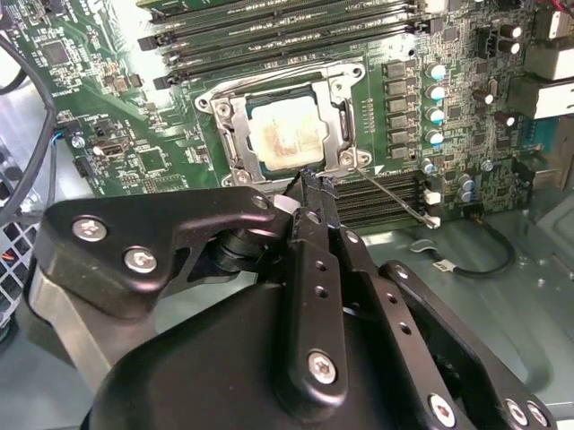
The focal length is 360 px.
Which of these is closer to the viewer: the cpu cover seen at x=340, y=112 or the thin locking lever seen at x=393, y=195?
The cpu cover
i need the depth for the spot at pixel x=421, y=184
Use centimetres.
23.3 cm
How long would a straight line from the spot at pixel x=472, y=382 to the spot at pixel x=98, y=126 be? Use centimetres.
23.5 cm
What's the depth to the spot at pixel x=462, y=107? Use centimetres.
21.9 cm
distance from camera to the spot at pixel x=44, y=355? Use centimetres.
23.1 cm
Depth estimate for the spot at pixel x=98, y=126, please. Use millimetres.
224 mm
